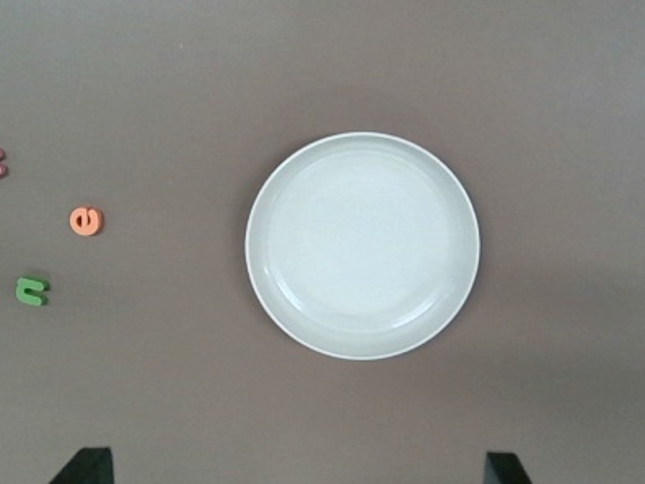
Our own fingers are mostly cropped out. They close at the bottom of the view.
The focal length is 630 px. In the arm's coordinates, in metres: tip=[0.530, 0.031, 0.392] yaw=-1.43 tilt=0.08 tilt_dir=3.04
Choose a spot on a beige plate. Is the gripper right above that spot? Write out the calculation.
Beige plate: pixel (362, 246)
Where the gripper would land: (337, 217)
Gap right in the picture: about 0.020 m
Gap up in the picture: about -0.027 m
Picture right, in the arm's axes = (cos(yaw), sin(yaw)) = (cos(-1.43), sin(-1.43)) = (0.140, -0.990)
Picture up, in the arm's axes = (-sin(yaw), cos(yaw)) = (0.990, 0.140)
Move = gap right * picture right + gap up * picture up = 0.020 * (0.140, -0.990) + (-0.027) * (0.990, 0.140) = (-0.024, -0.024) m
Target = tip + move = (0.530, 0.031) + (-0.024, -0.024) = (0.506, 0.007) m
Distance to move = sqrt((-0.024)^2 + (-0.024)^2) = 0.034 m
Lined up (within 0.02 m)? 0.034 >= 0.02, so no
